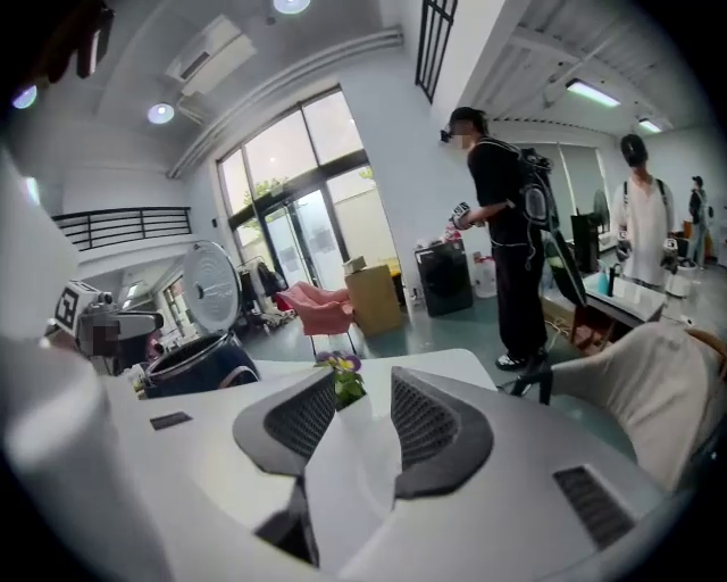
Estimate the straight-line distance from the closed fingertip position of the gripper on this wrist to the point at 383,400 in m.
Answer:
0.305

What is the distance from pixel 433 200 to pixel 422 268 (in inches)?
54.72

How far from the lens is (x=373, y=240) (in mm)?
3148

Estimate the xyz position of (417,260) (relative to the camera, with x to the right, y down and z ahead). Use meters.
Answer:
(0.641, -0.278, 1.948)

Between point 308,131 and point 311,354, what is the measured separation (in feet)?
13.370

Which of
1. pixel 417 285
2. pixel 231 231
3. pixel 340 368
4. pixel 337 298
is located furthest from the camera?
pixel 231 231

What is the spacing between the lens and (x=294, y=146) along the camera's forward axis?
284.5 cm

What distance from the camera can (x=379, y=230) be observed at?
121.09 inches

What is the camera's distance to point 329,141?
274.1 cm

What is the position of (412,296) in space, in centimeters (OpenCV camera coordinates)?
(88.1, 20.1, 294.1)

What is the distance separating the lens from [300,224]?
327.5 cm

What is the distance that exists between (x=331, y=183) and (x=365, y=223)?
3.398ft

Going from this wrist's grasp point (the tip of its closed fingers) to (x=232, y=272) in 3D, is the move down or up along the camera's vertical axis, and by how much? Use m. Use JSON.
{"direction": "up", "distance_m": 0.085}

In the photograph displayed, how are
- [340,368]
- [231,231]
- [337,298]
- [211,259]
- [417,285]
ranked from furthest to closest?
[231,231] → [417,285] → [337,298] → [211,259] → [340,368]

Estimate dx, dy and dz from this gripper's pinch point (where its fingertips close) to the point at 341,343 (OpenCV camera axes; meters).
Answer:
(-0.270, 0.716, 2.047)

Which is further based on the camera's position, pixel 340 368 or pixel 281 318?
pixel 281 318

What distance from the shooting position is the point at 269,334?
3.129 meters

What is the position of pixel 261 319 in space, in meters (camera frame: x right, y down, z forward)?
(-2.191, 0.769, 3.388)

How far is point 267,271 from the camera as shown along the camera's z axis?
10.469ft

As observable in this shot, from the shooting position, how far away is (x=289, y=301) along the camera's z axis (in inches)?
70.70

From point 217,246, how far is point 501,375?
171.4 cm

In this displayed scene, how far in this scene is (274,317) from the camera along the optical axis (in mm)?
3309

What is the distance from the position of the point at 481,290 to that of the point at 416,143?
251.4 cm

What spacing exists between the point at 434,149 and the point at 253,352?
14.870ft

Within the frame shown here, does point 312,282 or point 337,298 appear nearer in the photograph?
point 337,298

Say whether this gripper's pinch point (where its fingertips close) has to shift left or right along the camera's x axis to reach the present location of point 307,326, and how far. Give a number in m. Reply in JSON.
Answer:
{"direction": "left", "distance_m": 0.614}
